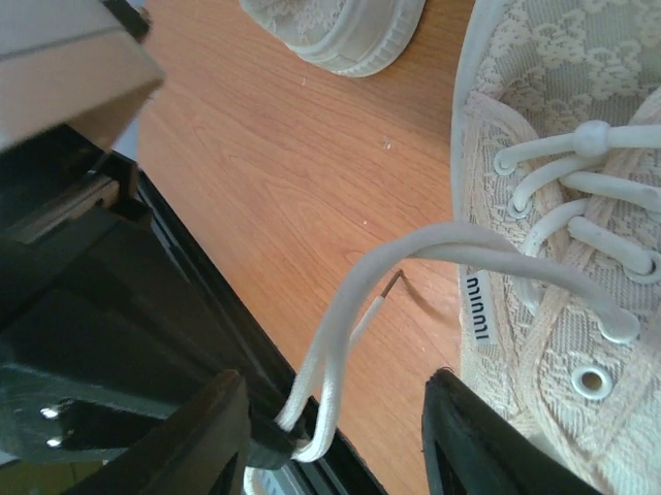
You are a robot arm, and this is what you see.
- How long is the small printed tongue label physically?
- 2.4 cm.
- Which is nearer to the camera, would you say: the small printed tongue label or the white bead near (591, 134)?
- Pretty sure it's the white bead.
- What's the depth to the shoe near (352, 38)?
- Roughly 19.4 cm.
